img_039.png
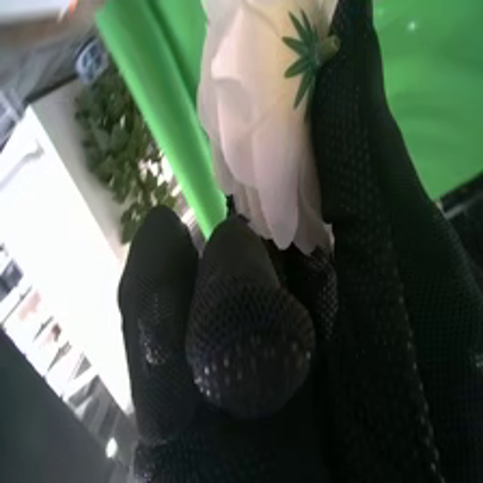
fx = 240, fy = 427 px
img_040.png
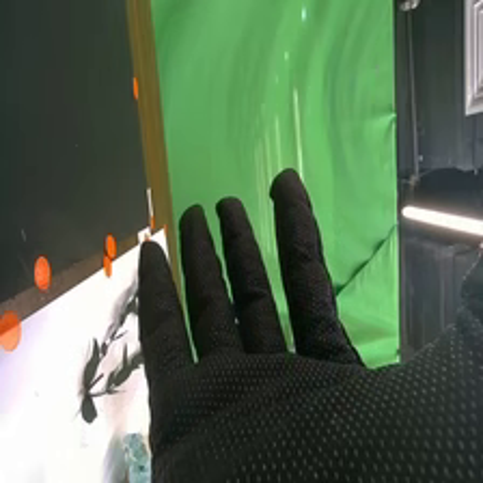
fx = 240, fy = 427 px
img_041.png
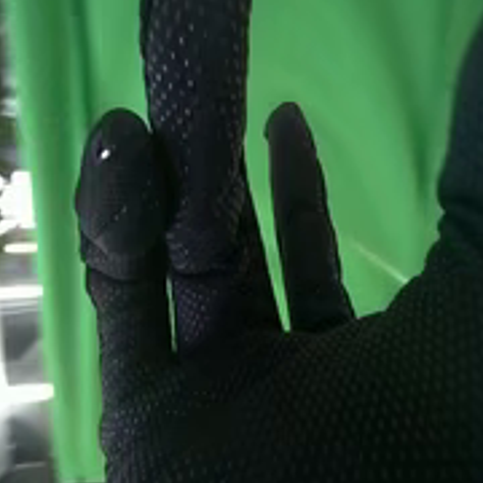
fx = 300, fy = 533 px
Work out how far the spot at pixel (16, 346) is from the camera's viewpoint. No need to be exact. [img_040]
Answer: 15 cm
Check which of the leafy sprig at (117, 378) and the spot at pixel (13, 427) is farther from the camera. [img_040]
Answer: the leafy sprig at (117, 378)
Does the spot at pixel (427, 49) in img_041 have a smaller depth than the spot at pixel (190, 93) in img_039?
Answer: yes
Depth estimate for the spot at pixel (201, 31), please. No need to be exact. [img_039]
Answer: 108 cm
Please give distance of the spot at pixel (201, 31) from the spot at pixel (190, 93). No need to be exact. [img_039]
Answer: 17 cm
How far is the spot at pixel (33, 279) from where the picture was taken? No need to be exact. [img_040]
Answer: 17 cm
